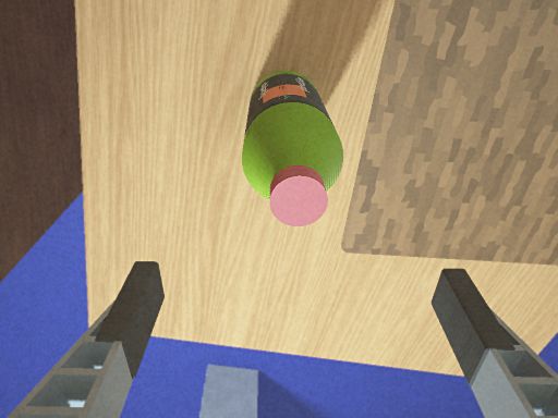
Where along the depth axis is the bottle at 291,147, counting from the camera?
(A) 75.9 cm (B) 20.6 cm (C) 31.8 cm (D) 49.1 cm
B
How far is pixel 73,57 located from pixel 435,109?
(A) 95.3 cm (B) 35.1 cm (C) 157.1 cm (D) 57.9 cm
D
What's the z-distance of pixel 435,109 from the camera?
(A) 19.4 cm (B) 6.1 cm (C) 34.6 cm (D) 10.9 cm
C
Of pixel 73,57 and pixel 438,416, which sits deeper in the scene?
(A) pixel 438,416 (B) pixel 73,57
A
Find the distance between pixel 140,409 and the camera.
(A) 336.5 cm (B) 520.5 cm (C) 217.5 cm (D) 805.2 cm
C
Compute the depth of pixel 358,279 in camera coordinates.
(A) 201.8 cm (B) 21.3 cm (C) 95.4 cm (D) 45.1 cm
D
